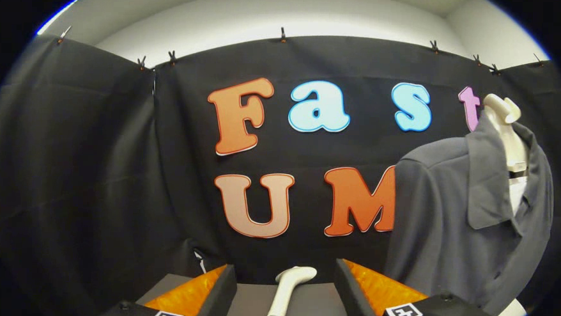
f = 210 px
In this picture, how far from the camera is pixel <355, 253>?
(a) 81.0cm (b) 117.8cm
(a) 81.0cm
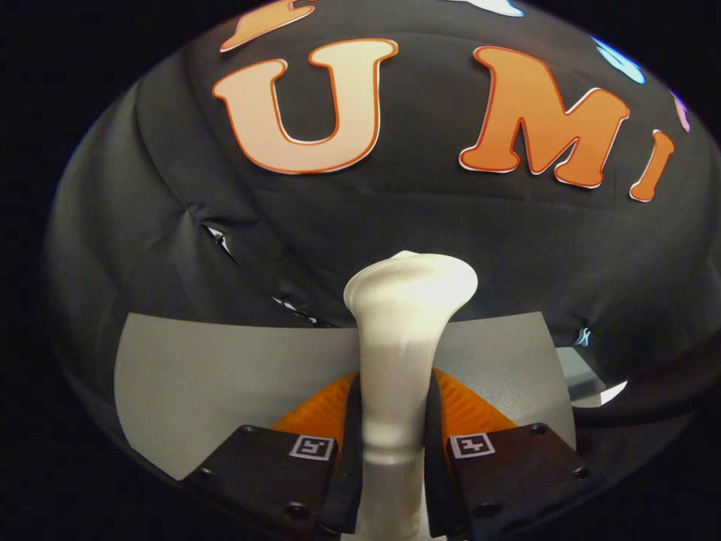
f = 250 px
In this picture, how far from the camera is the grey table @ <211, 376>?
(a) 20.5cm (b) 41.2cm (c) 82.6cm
(a) 20.5cm
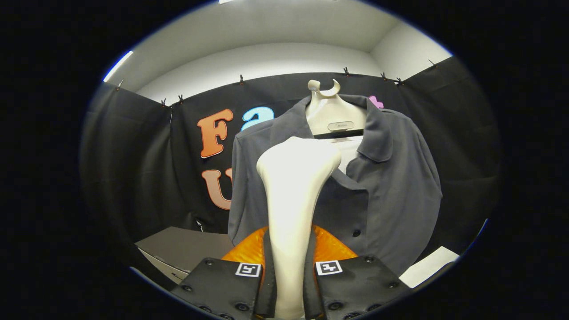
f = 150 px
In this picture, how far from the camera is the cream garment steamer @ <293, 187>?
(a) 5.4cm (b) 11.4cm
(b) 11.4cm
